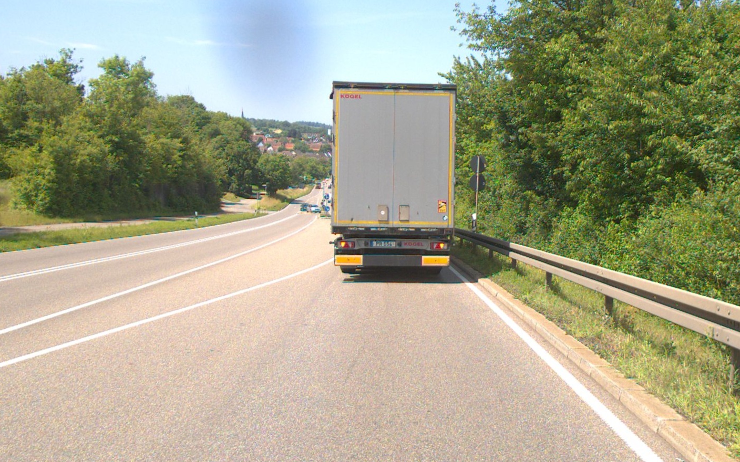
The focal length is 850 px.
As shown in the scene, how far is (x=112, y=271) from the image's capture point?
19756mm

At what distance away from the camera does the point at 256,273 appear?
19.4 meters

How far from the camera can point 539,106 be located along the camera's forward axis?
25.9m

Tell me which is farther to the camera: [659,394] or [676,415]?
[659,394]

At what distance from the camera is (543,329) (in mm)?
10568

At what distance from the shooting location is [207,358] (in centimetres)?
868

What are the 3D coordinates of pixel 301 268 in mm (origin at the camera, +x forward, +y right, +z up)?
(21280, -1698, -887)

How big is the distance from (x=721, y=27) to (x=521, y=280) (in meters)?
8.05

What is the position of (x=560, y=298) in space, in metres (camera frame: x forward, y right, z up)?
(13.52, 3.07, -1.03)

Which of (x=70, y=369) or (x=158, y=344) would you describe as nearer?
(x=70, y=369)

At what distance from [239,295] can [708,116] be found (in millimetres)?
8960

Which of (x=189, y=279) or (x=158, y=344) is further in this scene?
(x=189, y=279)

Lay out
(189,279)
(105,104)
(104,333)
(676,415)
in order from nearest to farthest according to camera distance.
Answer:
(676,415) → (104,333) → (189,279) → (105,104)

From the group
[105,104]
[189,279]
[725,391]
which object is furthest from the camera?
[105,104]

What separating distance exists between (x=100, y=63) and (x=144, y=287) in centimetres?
6994

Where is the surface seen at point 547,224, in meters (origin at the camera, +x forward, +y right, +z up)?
(28.76, 6.09, 0.21)

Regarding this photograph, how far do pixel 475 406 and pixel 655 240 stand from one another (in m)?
9.52

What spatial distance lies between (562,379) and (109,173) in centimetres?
6302

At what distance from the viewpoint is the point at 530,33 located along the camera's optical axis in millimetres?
23686

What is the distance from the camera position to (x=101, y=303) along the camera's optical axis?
13.5 metres

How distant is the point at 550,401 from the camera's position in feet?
22.4

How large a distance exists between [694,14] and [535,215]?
39.0 ft

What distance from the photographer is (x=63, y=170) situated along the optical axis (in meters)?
57.6
